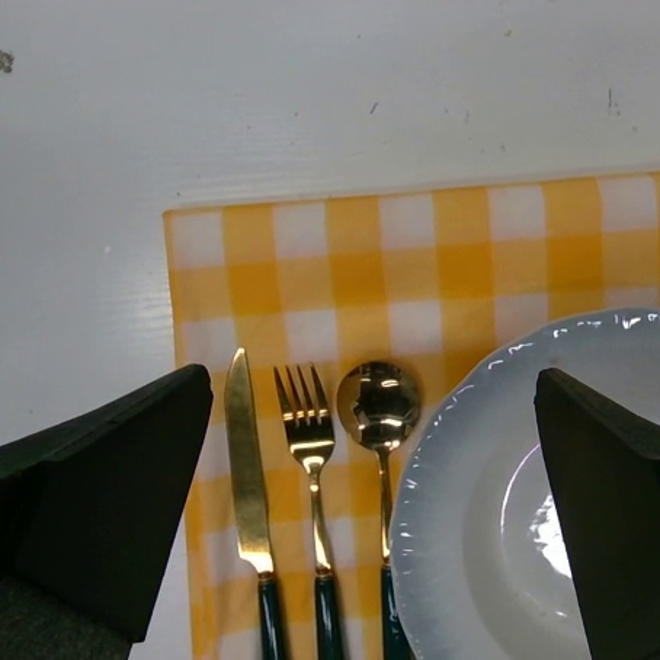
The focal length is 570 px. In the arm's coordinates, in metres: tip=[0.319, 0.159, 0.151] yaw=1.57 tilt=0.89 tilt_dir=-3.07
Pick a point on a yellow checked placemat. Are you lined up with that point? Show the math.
Yellow checked placemat: at (426, 281)
Going straight down, the gripper lands at: (405, 350)
Error right in the picture ≈ 0.010 m
Error up in the picture ≈ 0.033 m
Picture right, in the arm's axes = (cos(yaw), sin(yaw)) = (cos(1.57), sin(1.57)) = (0.001, 1.000)
Picture up, in the arm's axes = (-sin(yaw), cos(yaw)) = (-1.000, 0.001)
Move = error right × picture right + error up × picture up = 0.010 × (0.001, 1.000) + 0.033 × (-1.000, 0.001) = (-0.033, 0.010) m
New position = tip + move = (0.319, 0.159) + (-0.033, 0.010) = (0.286, 0.169) m
Distance to move = √((-0.033)² + 0.010²) = 0.034 m
Lined up (within 0.02 m)? 0.034 ≥ 0.02, so no
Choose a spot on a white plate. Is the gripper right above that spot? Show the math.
White plate: at (484, 586)
Going straight down, the gripper lands at: (405, 350)
Error right in the picture ≈ 0.037 m
Error up in the picture ≈ -0.107 m
Picture right, in the arm's axes = (cos(yaw), sin(yaw)) = (cos(1.57), sin(1.57)) = (0.001, 1.000)
Picture up, in the arm's axes = (-sin(yaw), cos(yaw)) = (-1.000, 0.001)
Move = error right × picture right + error up × picture up = 0.037 × (0.001, 1.000) + (-0.107) × (-1.000, 0.001) = (0.107, 0.037) m
New position = tip + move = (0.319, 0.159) + (0.107, 0.037) = (0.426, 0.196) m
Distance to move = √(0.107² + 0.037²) = 0.113 m
Lined up (within 0.02 m)? 0.113 ≥ 0.02, so no
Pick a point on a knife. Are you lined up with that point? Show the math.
Knife: at (249, 486)
Going straight down, the gripper lands at: (405, 350)
Error right in the picture ≈ -0.078 m
Error up in the picture ≈ -0.068 m
Picture right, in the arm's axes = (cos(yaw), sin(yaw)) = (cos(1.57), sin(1.57)) = (0.001, 1.000)
Picture up, in the arm's axes = (-sin(yaw), cos(yaw)) = (-1.000, 0.001)
Move = error right × picture right + error up × picture up = -0.078 × (0.001, 1.000) + (-0.068) × (-1.000, 0.001) = (0.068, -0.078) m
New position = tip + move = (0.319, 0.159) + (0.068, -0.078) = (0.387, 0.081) m
Distance to move = √(0.068² + (-0.078)²) = 0.103 m
Lined up (within 0.02 m)? 0.103 ≥ 0.02, so no
